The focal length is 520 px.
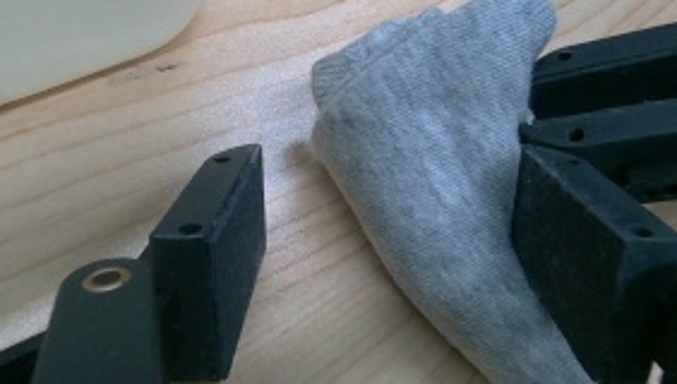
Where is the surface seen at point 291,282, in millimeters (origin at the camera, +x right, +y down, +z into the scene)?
(-10, 19, 111)

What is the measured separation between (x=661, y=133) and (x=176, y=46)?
0.107 meters

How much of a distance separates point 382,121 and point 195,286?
4.3 centimetres

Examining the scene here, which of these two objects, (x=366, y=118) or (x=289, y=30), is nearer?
(x=366, y=118)

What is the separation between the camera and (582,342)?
0.073m

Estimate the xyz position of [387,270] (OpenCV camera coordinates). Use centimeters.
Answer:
(1.0, 1.6, 11.0)

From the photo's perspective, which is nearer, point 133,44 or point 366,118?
point 366,118

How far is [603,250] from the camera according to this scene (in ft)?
0.219

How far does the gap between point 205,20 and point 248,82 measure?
0.072 feet

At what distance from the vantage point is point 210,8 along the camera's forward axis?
136 millimetres

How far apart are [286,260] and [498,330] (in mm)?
46

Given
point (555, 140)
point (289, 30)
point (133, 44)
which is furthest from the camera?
point (289, 30)

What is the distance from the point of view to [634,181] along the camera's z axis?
90 mm

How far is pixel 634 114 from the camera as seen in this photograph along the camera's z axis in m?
0.088

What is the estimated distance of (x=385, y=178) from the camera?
0.093 m

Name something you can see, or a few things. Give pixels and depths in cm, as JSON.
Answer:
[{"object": "sock", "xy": [433, 181], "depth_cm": 9.2}]

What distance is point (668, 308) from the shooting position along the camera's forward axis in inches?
2.55

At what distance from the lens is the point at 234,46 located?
13.3 cm
